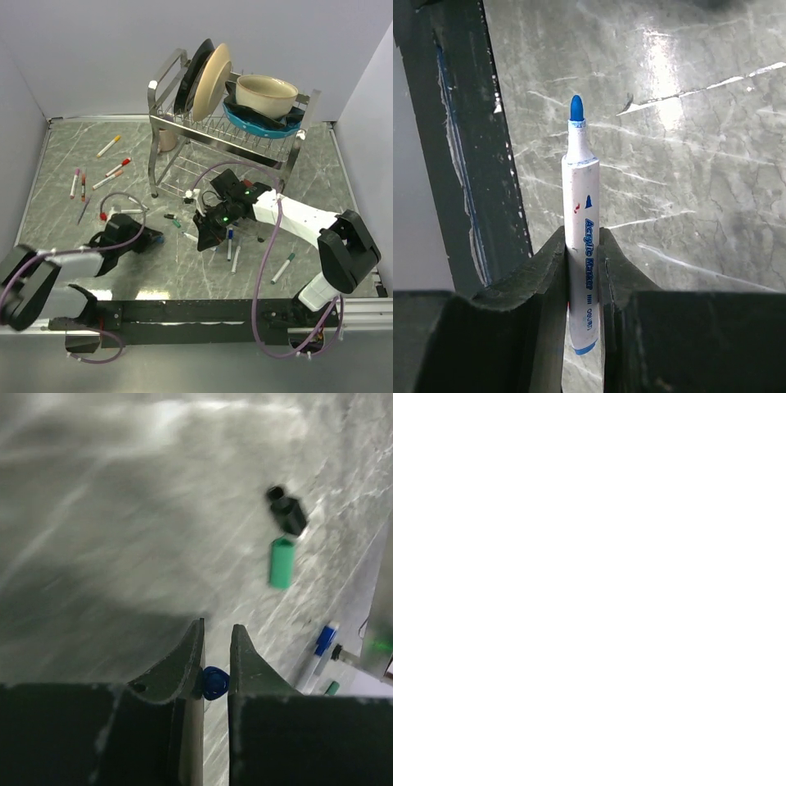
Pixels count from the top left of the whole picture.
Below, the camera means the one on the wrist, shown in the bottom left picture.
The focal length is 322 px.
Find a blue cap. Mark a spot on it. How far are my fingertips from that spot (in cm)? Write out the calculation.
Where the fingertips would meet: at (223, 630), depth ≈ 14.9 cm
Blue cap: at (214, 682), depth ≈ 12.2 cm
Forward = object depth - fingertip depth = 12.2 - 14.9 = -2.7 cm
Right of the fingertips ≈ -0.2 cm
Down from the fingertips ≈ 1.7 cm
Total distance = √(forward² + right² + down²) = √((-2.7)² + (-0.2)² + 1.7²) = 3.2 cm
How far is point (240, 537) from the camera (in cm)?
15.8
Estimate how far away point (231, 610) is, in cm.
17.8
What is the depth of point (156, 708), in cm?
5.2
